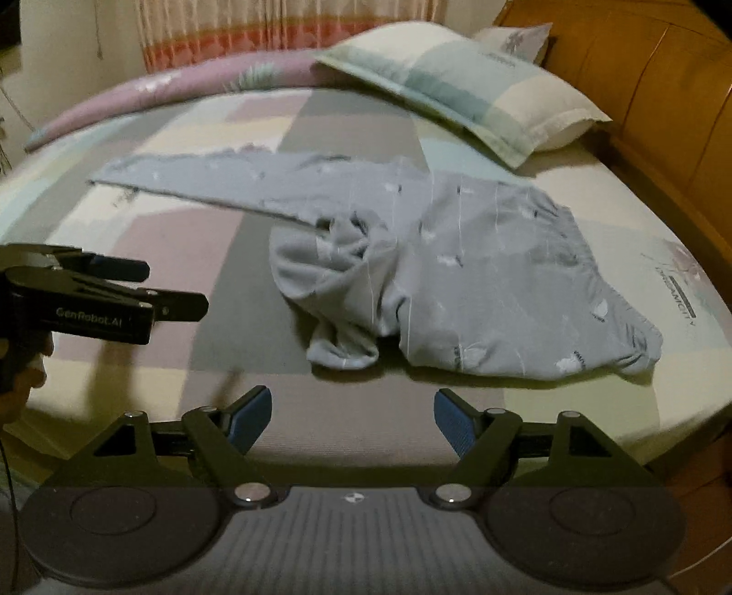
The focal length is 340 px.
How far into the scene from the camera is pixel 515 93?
461 millimetres

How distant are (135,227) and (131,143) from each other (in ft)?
1.416

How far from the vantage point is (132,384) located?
229 mm

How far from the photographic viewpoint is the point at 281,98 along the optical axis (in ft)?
2.464

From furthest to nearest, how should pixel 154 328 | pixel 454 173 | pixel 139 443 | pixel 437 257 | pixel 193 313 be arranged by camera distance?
pixel 454 173 → pixel 437 257 → pixel 154 328 → pixel 193 313 → pixel 139 443

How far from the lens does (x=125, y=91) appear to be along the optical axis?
31.20 inches

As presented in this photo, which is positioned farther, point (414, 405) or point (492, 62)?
point (492, 62)

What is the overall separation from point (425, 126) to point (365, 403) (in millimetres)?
582

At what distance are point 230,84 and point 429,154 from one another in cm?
72.0

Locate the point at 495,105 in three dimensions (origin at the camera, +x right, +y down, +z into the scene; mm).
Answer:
(245, -362, 473)

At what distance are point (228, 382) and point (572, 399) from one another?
0.871ft

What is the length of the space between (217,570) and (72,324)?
13.6 centimetres

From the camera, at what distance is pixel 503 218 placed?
0.372 m

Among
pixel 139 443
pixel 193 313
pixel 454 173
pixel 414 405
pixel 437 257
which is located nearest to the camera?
pixel 139 443

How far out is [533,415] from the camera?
0.718 feet

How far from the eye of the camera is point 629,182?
20.93 inches

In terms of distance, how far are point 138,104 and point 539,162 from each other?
1.167 metres

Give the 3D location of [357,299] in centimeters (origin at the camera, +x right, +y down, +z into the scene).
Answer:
(0.3, -1.0, 21.6)

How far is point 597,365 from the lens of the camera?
0.737ft

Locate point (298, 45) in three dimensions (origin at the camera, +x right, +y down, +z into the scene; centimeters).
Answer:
(-39.7, -190.8, 184.2)

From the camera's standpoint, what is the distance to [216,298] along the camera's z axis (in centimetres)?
28.7

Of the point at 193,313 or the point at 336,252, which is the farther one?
the point at 336,252

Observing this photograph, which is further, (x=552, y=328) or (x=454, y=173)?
(x=454, y=173)
